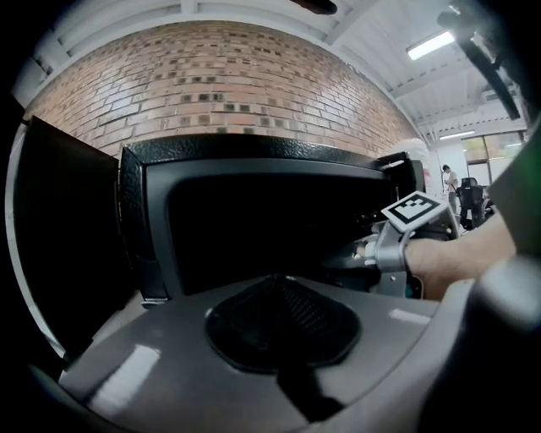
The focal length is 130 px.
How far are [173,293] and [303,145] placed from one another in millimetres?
155

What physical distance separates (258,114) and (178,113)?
1.008 feet

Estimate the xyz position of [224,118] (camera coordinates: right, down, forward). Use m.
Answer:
(-0.177, -0.360, 0.394)

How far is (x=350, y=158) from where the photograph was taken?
4.79 inches

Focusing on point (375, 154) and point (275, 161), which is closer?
point (275, 161)

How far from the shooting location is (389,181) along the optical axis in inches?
6.77

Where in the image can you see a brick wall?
(211,84)

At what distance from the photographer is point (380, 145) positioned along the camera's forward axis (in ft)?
2.54

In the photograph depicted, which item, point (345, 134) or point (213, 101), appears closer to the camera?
point (213, 101)

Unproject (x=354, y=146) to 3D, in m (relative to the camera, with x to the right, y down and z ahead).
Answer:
(0.500, -0.415, 0.640)

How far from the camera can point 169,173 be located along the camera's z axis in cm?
6.1

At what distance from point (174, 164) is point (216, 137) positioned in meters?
0.03

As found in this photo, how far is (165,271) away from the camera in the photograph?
63 millimetres

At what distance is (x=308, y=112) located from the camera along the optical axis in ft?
1.70

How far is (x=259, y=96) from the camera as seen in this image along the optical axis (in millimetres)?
432

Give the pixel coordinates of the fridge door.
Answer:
(67, 245)

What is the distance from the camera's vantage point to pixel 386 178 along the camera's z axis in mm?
166

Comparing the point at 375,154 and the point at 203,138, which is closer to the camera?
the point at 203,138

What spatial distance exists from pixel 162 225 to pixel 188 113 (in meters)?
0.53
